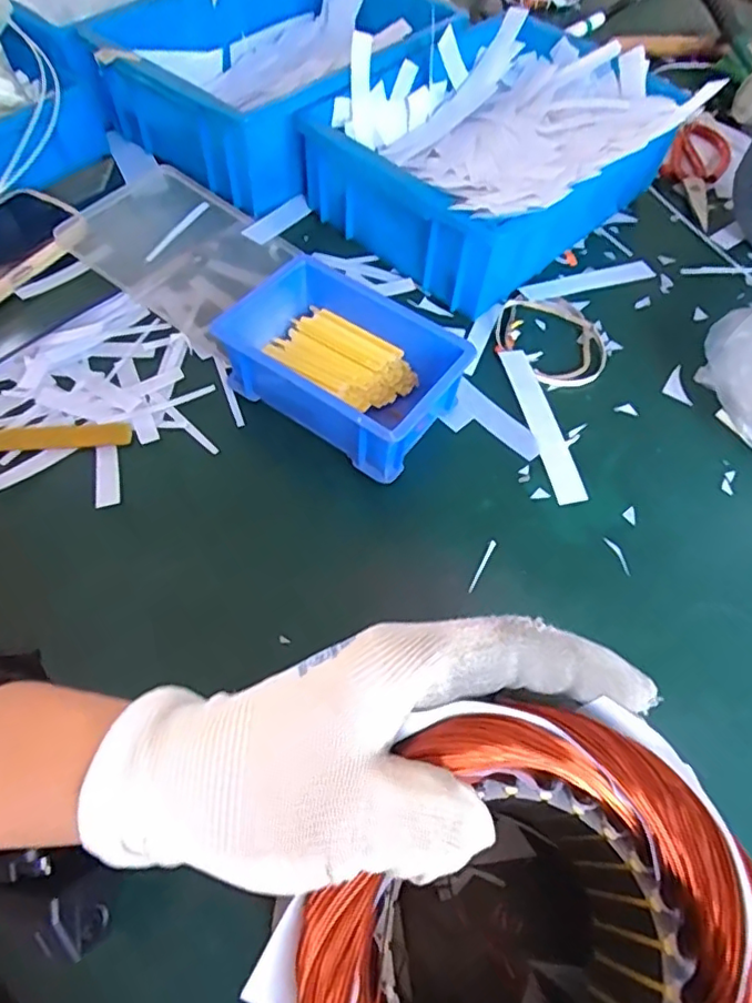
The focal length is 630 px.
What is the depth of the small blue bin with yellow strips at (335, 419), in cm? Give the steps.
Edges: (242, 298), (435, 421)
Actual size ~ 15.1 cm
Size in pixels = sqrt((435 - 242)**2 + (421 - 298)**2) = 229 px
Depth = focal length * actual size / size in pixels = 630 * 15.1 / 229 = 41.5 cm
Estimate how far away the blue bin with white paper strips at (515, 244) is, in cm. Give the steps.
Edges: (300, 117), (670, 147)
Actual size ~ 30.3 cm
Size in pixels = sqrt((670 - 300)**2 + (147 - 117)**2) = 371 px
Depth = focal length * actual size / size in pixels = 630 * 30.3 / 371 = 51.5 cm
